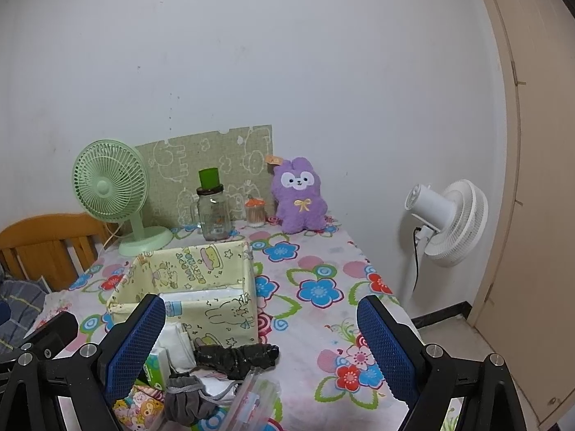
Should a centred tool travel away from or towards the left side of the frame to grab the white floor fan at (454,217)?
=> away from
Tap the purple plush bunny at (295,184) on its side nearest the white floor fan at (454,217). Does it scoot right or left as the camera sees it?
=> left
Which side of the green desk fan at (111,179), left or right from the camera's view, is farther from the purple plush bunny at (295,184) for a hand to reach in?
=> left
